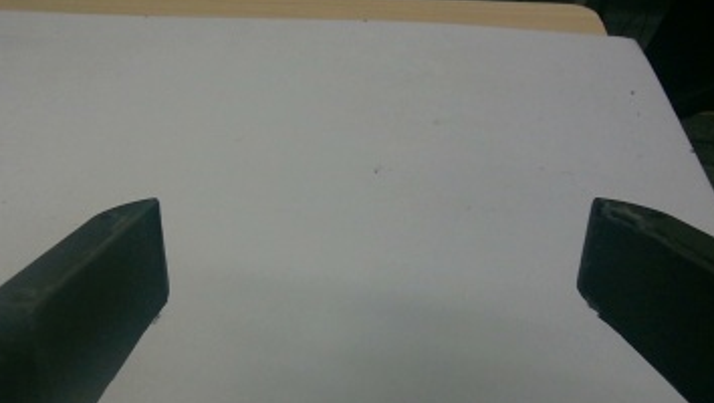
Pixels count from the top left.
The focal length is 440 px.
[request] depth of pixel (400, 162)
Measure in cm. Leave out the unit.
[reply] 24.4
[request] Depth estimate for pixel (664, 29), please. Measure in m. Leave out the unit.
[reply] 1.003
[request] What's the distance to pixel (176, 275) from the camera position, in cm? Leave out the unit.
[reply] 20.0
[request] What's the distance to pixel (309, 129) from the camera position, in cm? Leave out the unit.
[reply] 26.4
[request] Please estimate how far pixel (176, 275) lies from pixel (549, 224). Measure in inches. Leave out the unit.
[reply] 7.0
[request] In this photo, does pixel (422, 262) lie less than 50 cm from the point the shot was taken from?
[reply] yes
